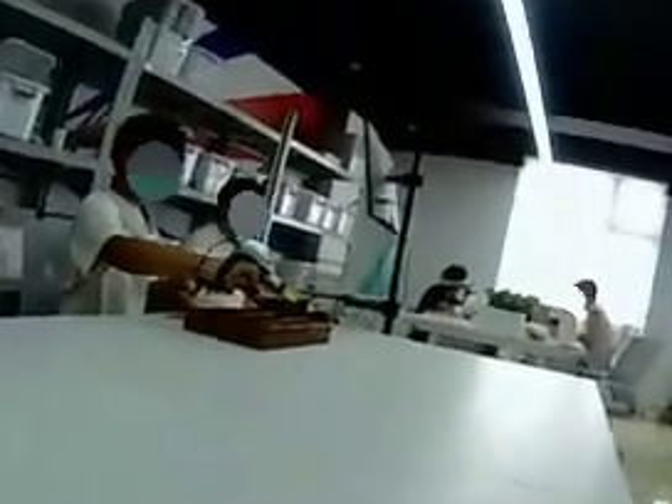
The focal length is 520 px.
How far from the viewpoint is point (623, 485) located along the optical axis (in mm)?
544

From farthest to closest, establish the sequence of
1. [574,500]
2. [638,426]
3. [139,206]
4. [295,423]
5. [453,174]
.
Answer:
[453,174]
[638,426]
[139,206]
[295,423]
[574,500]

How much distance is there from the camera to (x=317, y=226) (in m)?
4.50

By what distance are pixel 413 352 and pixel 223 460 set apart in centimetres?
112.1

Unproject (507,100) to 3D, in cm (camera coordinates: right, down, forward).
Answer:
(151.6, -146.8, 458.3)

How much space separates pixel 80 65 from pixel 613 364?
442.7 centimetres

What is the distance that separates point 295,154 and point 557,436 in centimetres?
359.4

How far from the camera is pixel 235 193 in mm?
2184

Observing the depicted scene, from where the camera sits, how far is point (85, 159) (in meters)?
2.29

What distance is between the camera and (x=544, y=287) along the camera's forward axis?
5.28m

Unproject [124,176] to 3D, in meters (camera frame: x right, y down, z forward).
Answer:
(-0.700, -0.267, 1.618)

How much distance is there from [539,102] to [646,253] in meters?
2.54

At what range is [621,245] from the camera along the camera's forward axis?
5.15 m

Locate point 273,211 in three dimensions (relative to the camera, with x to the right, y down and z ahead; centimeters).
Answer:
(-46.4, -30.3, 381.2)

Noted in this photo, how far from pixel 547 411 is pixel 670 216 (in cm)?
532.4

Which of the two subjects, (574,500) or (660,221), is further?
(660,221)

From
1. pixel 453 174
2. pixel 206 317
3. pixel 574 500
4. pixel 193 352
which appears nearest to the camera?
pixel 574 500

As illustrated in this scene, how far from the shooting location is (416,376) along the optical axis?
1.14 m

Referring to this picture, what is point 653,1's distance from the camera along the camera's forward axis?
99.83 inches

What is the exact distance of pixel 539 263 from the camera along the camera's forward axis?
17.507 ft

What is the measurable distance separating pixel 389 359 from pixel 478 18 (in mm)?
2890

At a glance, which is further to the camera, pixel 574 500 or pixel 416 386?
pixel 416 386
